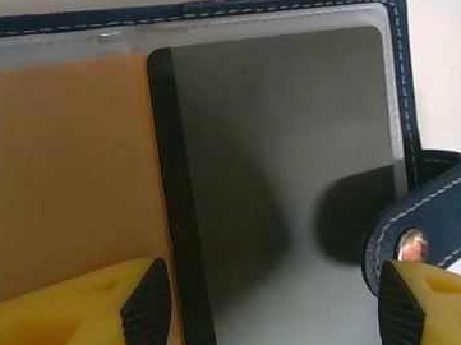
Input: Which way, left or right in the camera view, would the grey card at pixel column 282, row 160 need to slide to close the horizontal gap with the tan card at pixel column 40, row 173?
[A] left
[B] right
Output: A
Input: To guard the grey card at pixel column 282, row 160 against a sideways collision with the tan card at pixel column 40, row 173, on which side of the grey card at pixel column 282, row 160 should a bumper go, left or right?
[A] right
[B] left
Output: B
